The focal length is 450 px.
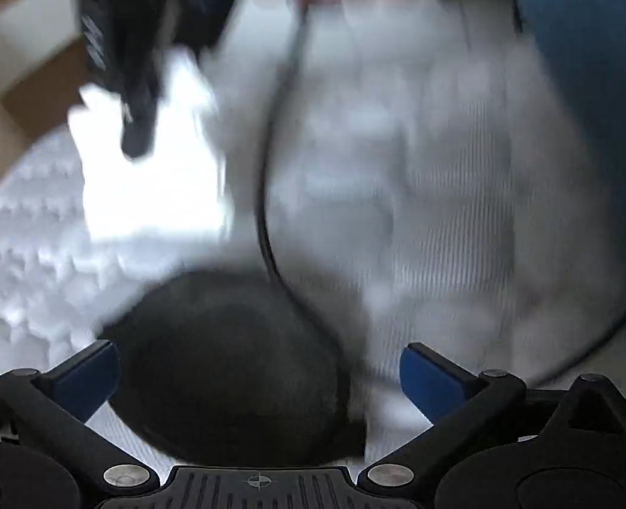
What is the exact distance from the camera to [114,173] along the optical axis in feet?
0.716

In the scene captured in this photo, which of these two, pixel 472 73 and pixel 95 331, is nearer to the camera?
pixel 95 331

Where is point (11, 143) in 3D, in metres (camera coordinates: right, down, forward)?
(-0.554, -0.205, 0.676)

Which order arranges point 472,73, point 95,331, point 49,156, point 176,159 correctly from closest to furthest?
point 176,159, point 95,331, point 472,73, point 49,156

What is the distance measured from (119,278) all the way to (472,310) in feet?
0.800

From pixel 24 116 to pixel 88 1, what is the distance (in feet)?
4.299

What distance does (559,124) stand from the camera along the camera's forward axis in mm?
262

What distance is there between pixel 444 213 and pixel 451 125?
87mm

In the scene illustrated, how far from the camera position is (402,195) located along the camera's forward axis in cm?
27.0

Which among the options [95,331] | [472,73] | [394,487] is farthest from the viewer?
[472,73]

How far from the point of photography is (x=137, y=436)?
0.209 meters

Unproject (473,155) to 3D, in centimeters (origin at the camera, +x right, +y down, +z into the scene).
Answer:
(10.4, -6.2, 27.2)

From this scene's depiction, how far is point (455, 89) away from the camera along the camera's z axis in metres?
0.330

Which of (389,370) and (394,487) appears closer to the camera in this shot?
(394,487)

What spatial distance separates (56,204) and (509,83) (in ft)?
1.568

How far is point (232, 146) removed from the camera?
38.3 cm

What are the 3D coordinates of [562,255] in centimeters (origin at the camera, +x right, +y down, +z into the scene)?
(12.6, 0.1, 20.1)

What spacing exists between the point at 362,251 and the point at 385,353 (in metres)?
0.068

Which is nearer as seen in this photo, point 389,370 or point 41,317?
point 389,370

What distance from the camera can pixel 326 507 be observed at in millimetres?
57

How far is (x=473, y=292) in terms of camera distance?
20.8cm

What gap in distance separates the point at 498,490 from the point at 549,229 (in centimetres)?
18.8

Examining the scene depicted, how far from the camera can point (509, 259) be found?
0.693 feet
